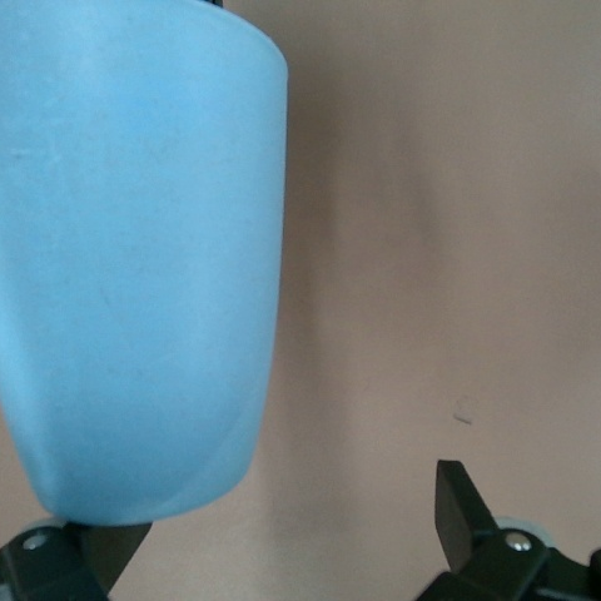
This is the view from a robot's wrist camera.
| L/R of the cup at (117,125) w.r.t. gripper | left |
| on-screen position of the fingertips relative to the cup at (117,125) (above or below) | below |
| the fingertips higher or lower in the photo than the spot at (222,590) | higher |
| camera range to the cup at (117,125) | 94 mm |
